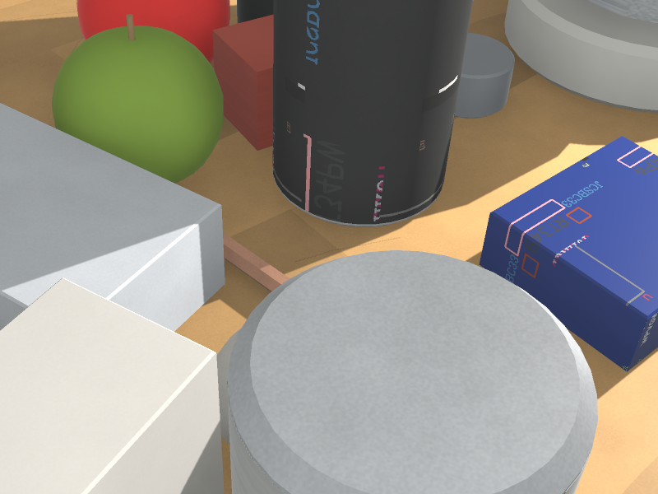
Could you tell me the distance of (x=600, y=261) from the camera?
326mm

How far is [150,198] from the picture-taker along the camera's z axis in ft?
1.057

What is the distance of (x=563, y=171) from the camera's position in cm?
36.5

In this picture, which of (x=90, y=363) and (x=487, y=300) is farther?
(x=90, y=363)

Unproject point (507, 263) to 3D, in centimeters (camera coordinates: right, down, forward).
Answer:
(6.8, 0.6, 34.9)

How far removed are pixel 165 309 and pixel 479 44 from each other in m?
0.219

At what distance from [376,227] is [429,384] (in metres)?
0.221

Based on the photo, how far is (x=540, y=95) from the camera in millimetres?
459

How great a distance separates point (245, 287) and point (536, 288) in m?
0.109

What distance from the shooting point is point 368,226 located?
0.376 m

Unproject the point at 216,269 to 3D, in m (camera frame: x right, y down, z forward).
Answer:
(-0.041, 0.008, 0.338)

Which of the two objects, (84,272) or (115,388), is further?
(84,272)

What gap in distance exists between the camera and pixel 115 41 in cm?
35.6

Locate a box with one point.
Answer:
(588, 249)

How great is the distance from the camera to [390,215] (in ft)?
1.216

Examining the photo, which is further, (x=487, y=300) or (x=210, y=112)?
(x=210, y=112)

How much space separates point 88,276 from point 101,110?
0.266ft

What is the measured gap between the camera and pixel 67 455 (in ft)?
0.696
